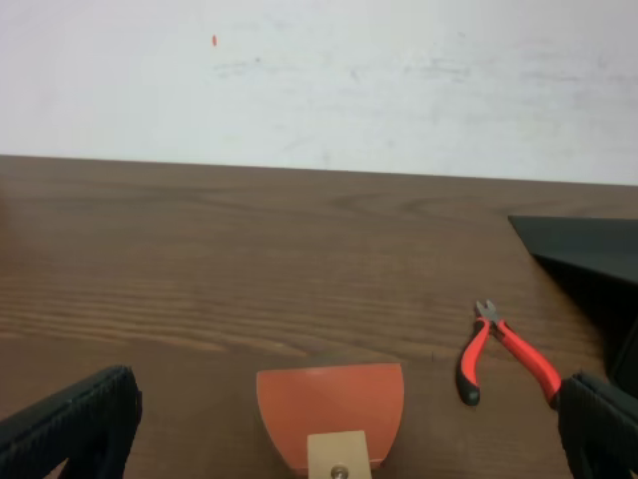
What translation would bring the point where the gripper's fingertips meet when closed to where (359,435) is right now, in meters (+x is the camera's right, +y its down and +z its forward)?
(0.017, 0.079, 0.151)

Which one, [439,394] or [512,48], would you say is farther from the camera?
[512,48]

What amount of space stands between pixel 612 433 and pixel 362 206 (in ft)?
1.490

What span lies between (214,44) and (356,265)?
1.121 ft

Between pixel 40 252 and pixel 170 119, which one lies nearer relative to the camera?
pixel 40 252

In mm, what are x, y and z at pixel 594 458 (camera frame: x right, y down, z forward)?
(54, 43, 79)

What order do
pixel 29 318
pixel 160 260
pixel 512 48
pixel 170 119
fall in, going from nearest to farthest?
1. pixel 29 318
2. pixel 160 260
3. pixel 512 48
4. pixel 170 119

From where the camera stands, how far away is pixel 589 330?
337 millimetres

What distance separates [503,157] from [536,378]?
0.355m

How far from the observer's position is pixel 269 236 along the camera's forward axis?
468 mm

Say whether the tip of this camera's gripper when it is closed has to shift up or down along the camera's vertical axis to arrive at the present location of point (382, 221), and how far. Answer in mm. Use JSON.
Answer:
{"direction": "up", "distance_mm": 54}

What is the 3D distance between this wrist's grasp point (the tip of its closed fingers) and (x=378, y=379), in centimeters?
20.1

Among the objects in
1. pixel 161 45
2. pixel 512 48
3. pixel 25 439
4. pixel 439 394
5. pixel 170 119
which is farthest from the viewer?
pixel 170 119

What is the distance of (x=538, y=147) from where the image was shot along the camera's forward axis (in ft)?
1.811

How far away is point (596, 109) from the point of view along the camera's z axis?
51.8 cm

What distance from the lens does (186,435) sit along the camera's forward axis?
27.1 centimetres

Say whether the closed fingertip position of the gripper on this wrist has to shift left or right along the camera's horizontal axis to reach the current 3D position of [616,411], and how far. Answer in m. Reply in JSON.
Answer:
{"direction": "right", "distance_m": 0.046}

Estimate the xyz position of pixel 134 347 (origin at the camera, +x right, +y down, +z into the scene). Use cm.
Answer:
(-13.8, 8.2, 33.5)

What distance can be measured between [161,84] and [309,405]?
48.4 cm

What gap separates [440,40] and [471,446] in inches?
17.49

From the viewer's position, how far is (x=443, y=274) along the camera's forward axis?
0.404m

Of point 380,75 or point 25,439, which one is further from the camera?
point 380,75

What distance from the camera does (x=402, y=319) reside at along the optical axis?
0.353 metres

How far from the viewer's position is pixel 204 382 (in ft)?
1.003

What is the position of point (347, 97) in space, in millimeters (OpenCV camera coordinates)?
(38, -183, 556)

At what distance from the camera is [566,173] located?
564 millimetres

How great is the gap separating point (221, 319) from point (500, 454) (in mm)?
227
